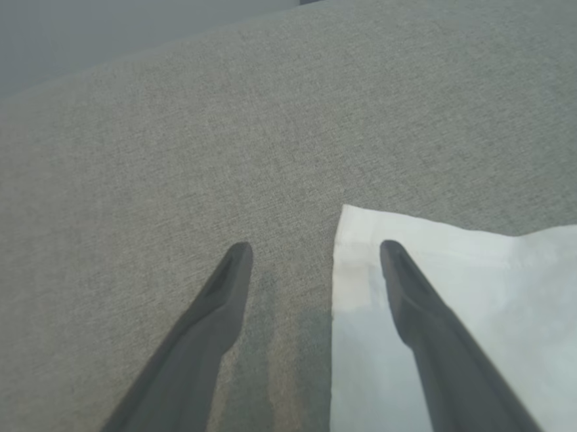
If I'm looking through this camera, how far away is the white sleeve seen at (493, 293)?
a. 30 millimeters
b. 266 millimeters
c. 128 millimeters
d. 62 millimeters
c
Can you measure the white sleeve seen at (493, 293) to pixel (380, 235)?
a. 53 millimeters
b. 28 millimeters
a
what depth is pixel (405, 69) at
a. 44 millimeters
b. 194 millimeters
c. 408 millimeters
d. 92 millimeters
b
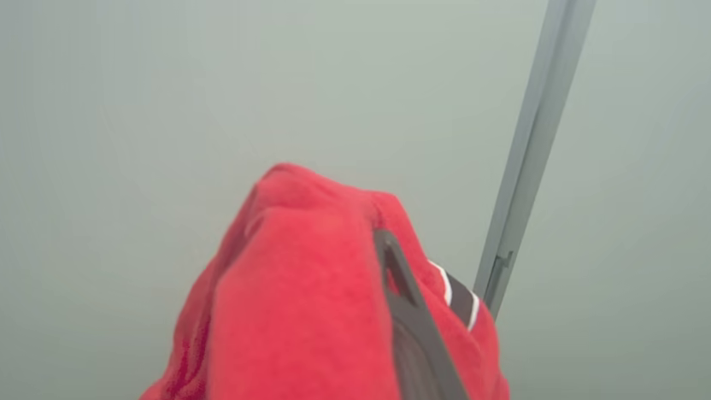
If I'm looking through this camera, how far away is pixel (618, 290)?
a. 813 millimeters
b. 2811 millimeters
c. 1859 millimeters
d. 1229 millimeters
a
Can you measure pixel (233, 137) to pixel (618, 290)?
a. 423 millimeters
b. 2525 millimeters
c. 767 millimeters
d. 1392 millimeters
c
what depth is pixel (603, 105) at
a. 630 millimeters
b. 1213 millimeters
a
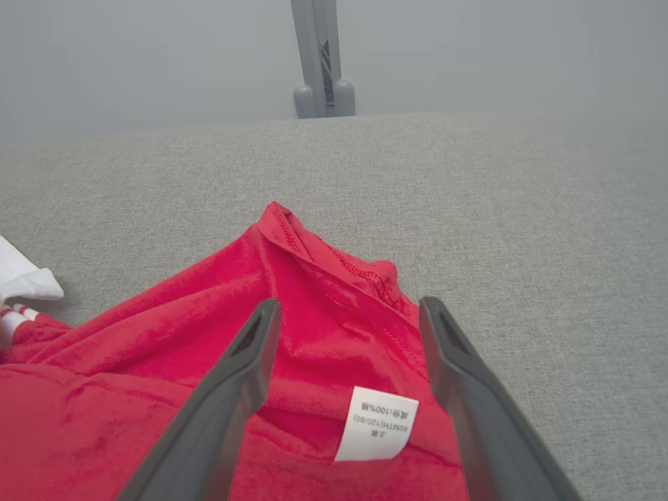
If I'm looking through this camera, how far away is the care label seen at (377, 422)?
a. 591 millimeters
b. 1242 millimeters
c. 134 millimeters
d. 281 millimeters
c
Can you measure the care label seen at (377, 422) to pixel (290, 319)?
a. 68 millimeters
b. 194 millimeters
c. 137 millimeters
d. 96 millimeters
a
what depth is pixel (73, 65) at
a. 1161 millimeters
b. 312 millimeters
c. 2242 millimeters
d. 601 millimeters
d
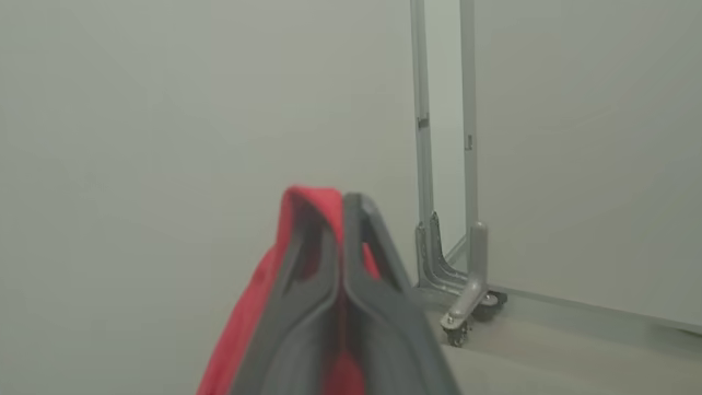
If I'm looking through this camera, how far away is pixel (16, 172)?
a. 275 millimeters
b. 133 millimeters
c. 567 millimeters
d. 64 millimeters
c
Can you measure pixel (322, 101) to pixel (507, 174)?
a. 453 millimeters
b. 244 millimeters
a
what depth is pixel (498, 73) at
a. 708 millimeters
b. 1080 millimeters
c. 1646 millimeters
b
